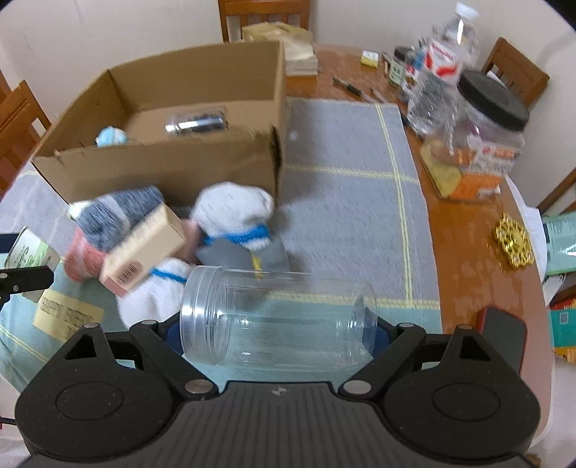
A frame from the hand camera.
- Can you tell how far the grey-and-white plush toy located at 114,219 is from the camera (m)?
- 0.19 metres.
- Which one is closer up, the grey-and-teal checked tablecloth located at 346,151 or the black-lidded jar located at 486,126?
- The black-lidded jar.
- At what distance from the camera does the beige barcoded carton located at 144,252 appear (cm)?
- 18 centimetres.
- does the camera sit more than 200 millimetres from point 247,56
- Yes.
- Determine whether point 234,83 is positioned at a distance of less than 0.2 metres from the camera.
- No.
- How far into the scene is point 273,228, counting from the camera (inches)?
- 10 inches.
